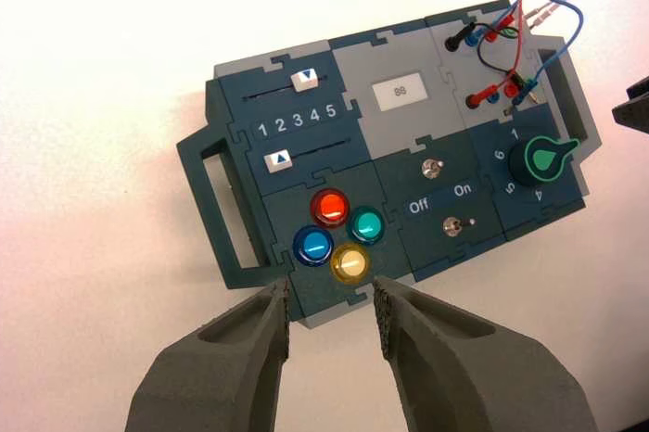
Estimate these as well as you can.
Guess how far the yellow button at (349, 264) is from the lens. (Unit: m)
0.318 m or so.
open gripper how much for the yellow button at (349, 264) (m)?
About 0.032 m, judging by the image.
